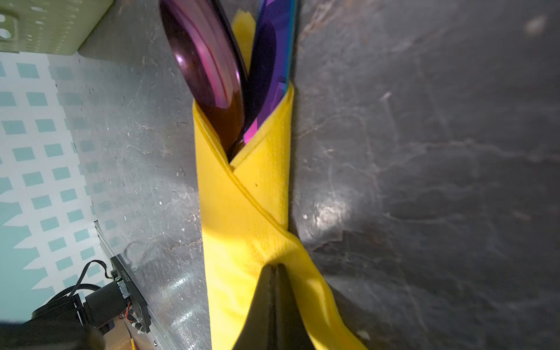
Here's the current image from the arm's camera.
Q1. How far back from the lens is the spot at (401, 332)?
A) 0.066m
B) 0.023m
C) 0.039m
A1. A)

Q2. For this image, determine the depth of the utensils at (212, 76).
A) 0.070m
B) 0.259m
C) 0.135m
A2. A)

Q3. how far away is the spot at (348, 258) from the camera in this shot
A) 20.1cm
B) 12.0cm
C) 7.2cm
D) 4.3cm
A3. C)

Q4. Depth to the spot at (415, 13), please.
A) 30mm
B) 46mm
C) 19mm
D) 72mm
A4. B)

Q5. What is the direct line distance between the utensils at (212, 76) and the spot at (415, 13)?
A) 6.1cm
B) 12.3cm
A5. A)

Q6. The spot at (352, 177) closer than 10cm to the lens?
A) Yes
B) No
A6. A)

